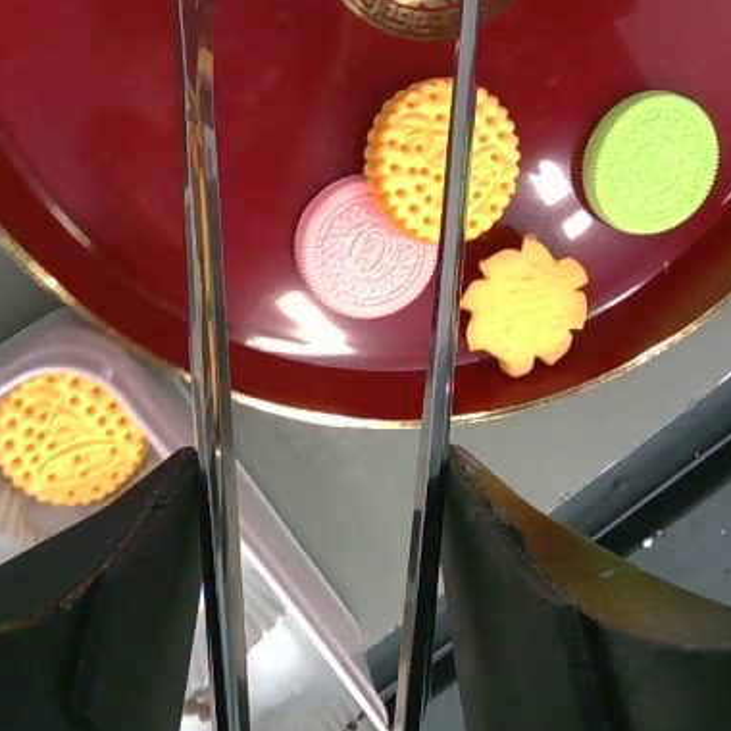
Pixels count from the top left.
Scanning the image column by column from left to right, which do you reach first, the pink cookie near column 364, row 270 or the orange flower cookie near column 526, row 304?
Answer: the pink cookie
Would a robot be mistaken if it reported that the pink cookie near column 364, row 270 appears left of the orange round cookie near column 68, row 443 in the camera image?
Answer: yes
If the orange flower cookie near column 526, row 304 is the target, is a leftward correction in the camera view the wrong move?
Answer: yes
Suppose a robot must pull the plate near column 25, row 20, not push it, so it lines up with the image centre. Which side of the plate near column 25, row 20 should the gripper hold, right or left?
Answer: right
